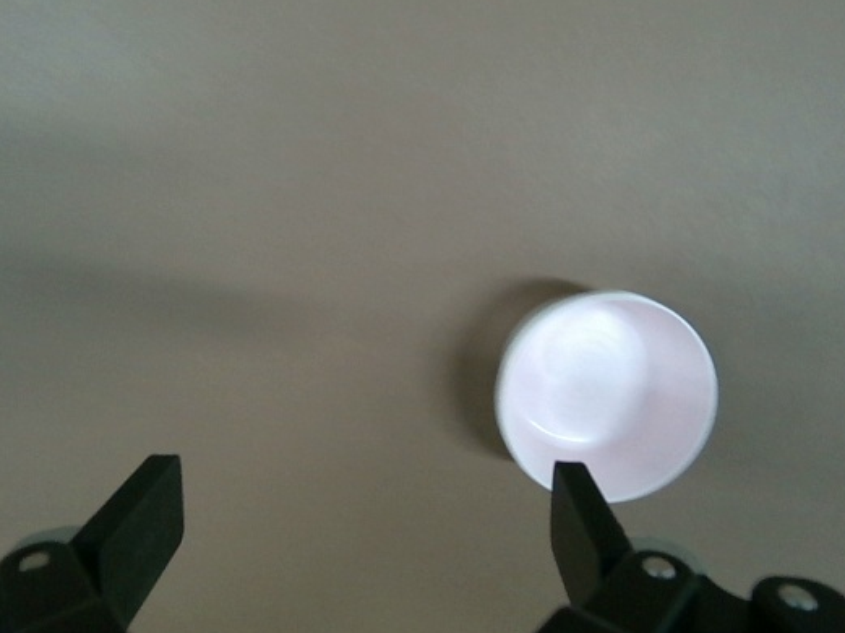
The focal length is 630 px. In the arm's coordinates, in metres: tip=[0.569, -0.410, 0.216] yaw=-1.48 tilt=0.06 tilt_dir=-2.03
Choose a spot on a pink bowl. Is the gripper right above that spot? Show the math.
Pink bowl: at (607, 395)
Going straight down, the gripper lands at: (371, 321)
Gap right in the image ≈ 0.140 m
Gap up in the image ≈ -0.048 m
Image right, in the arm's axes = (cos(yaw), sin(yaw)) = (cos(-1.48), sin(-1.48)) = (0.091, -0.996)
Image up, in the arm's axes = (-sin(yaw), cos(yaw)) = (0.996, 0.091)
Move = gap right × image right + gap up × image up = 0.140 × (0.091, -0.996) + (-0.048) × (0.996, 0.091) = (-0.035, -0.144) m
New position = tip + move = (0.569, -0.410) + (-0.035, -0.144) = (0.534, -0.554) m
Distance to move = √((-0.035)² + (-0.144)²) = 0.148 m
Lined up (within 0.02 m)? 0.148 ≥ 0.02, so no
